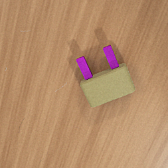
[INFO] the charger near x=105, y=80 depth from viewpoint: 0.187 meters
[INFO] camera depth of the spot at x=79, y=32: 0.191 meters
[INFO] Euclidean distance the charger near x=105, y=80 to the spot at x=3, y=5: 0.091 meters
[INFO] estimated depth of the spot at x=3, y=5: 0.191 meters
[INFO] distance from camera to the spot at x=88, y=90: 0.191 meters
